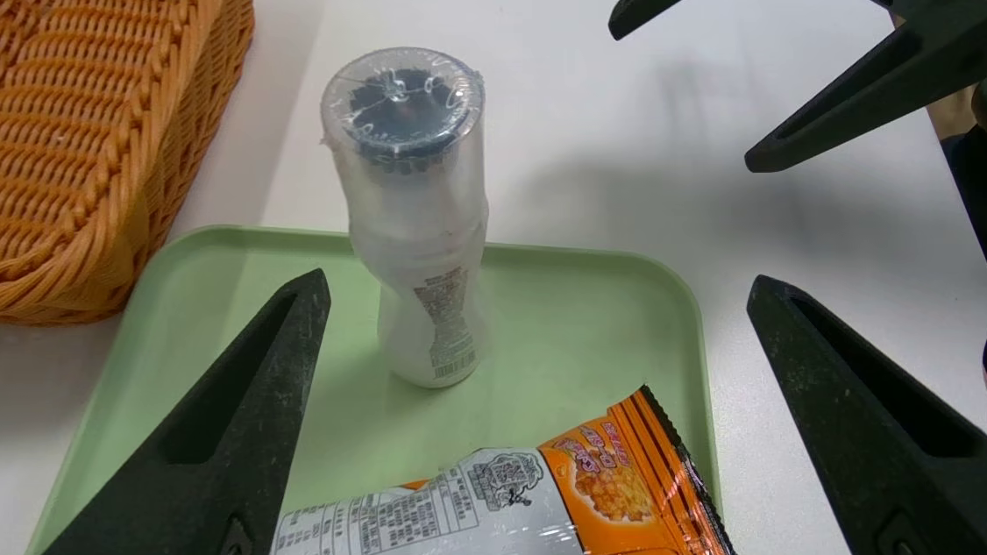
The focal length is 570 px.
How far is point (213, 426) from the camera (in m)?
0.082
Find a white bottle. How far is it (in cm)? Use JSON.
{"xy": [423, 255], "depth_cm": 15.9}
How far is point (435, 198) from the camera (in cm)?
14.2
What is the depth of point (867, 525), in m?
0.083
